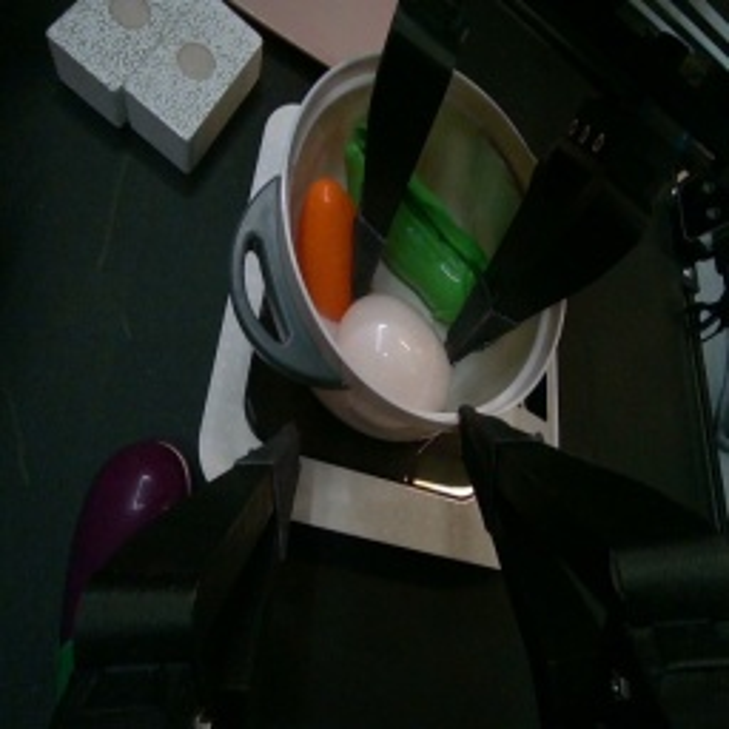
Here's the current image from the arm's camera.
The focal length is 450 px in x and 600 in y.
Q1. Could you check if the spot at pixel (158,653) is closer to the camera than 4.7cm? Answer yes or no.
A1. No.

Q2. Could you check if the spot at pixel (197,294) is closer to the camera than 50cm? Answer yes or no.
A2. Yes.

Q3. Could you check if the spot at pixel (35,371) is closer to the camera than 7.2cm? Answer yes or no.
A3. No.

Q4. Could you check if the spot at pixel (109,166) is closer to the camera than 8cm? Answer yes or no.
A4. No.

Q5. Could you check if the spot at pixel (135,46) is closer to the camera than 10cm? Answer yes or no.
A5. No.

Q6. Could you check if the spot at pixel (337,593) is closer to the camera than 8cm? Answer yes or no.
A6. No.

